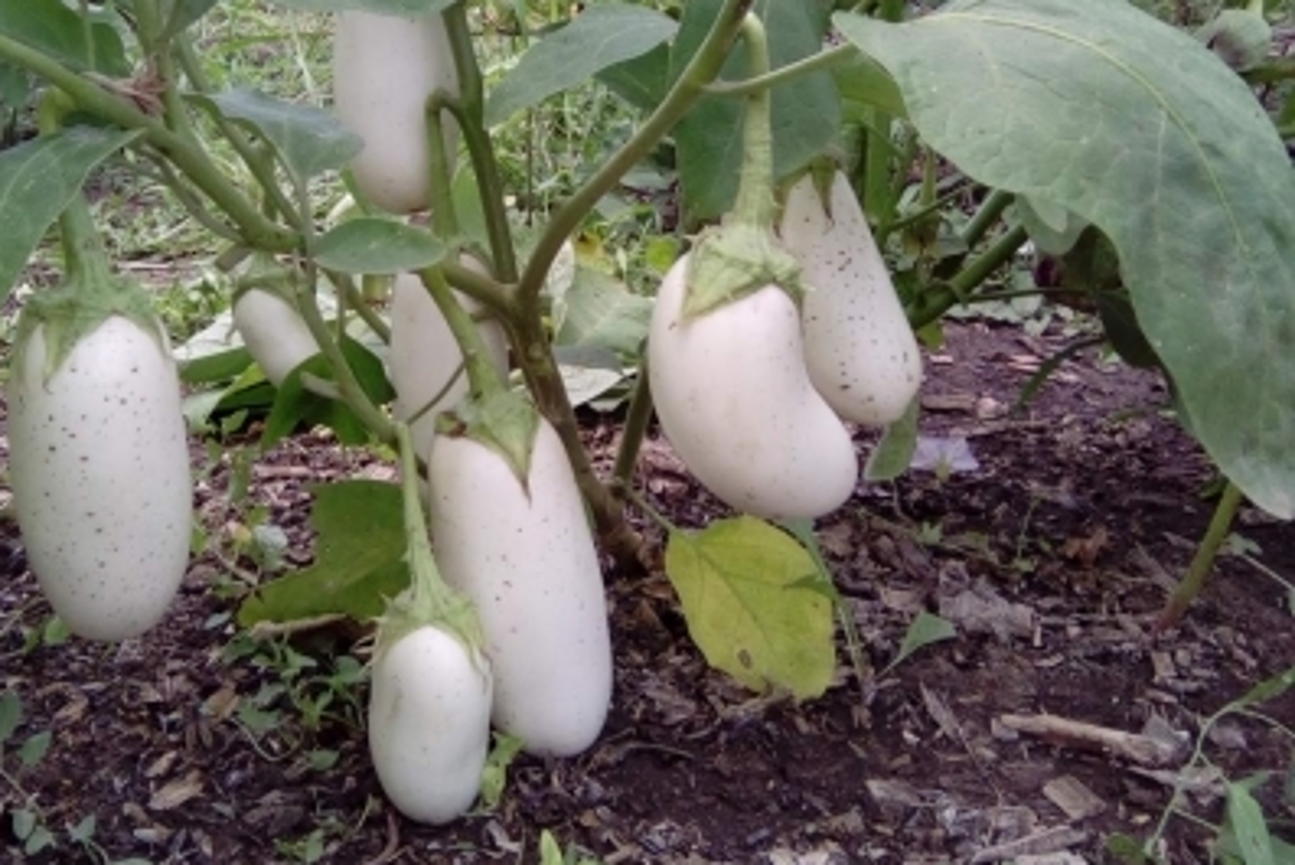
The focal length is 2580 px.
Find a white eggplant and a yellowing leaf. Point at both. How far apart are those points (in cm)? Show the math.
White eggplant: pixel (102, 474), depth: about 95.8 cm
Yellowing leaf: pixel (755, 605), depth: about 115.4 cm
Offset across the image: about 26.8 cm
Depth offset = 115.4 - 95.8 = 19.6 cm
Straight-line distance = sqrt(offset across the image^2 + depth offset^2) = sqrt(26.8^2 + 19.6^2) = 33.2 cm
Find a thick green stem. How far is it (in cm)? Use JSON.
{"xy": [732, 8], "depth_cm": 89.8}
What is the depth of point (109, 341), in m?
0.966
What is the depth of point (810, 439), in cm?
97.3
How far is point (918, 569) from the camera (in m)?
1.346
